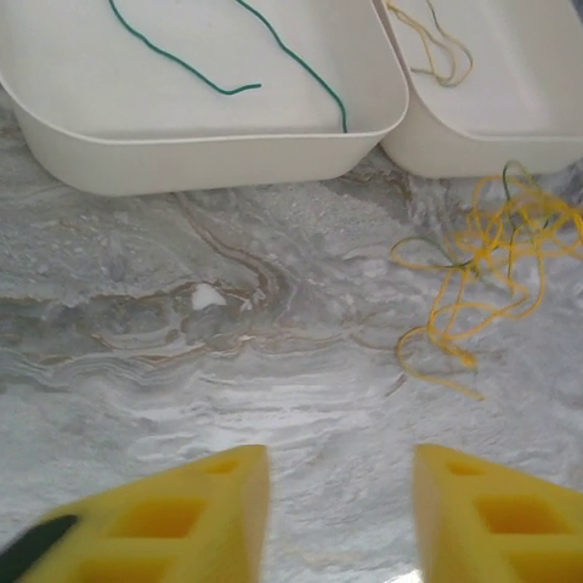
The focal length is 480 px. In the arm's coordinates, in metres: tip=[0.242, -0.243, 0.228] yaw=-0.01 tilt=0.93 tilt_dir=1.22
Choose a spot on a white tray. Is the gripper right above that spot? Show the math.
White tray: at (113, 118)
Where the gripper would land: (191, 490)
Error right in the image ≈ -0.081 m
Error up in the image ≈ 0.235 m
Image right, in the arm's axes = (cos(yaw), sin(yaw)) = (cos(-0.01), sin(-0.01)) = (1.000, -0.010)
Image up, in the arm's axes = (-sin(yaw), cos(yaw)) = (0.010, 1.000)
Move = error right · image right + error up · image up = -0.081 · (1.000, -0.010) + 0.235 · (0.010, 1.000) = (-0.079, 0.236) m
Target = tip + move = (0.242, -0.243) + (-0.079, 0.236) = (0.163, -0.007) m
Distance to move = √((-0.079)² + 0.236²) = 0.249 m
Lined up (within 0.02 m)? 0.249 ≥ 0.02, so no
